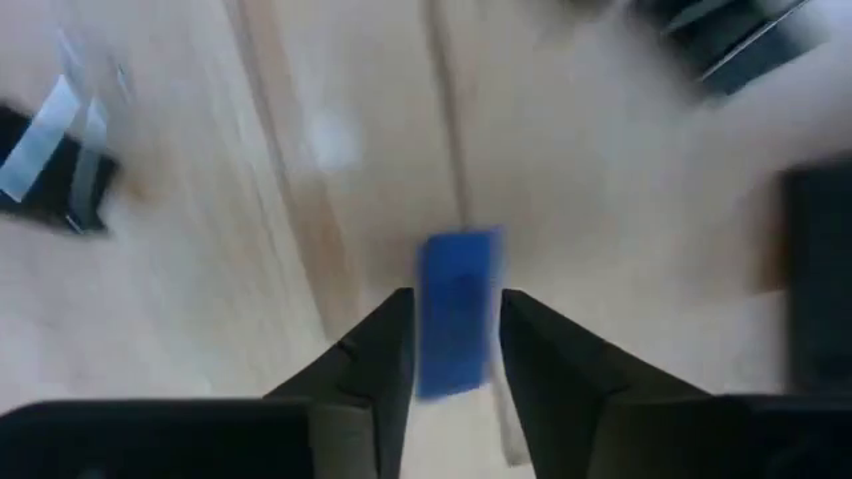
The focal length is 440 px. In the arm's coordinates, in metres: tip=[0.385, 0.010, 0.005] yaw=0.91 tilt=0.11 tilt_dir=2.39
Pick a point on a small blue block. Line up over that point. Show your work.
Small blue block: at (458, 309)
Where the gripper would land: (464, 301)
Error right in the image: about -0.001 m
Error up in the image: about -0.002 m
Image right, in the arm's axes = (cos(yaw), sin(yaw)) = (cos(0.91), sin(0.91)) = (0.614, 0.790)
Image up, in the arm's axes = (-sin(yaw), cos(yaw)) = (-0.790, 0.614)
Move = error right * image right + error up * image up = -0.001 * (0.614, 0.790) + (-0.002) * (-0.790, 0.614) = (0.001, -0.002) m
Goal = tip + move = (0.385, 0.010) + (0.001, -0.002) = (0.386, 0.008) m
Length of the move = sqrt(0.001^2 + (-0.002)^2) = 0.002 m
Lined up already (within 0.02 m)? 0.002 < 0.02, so yes
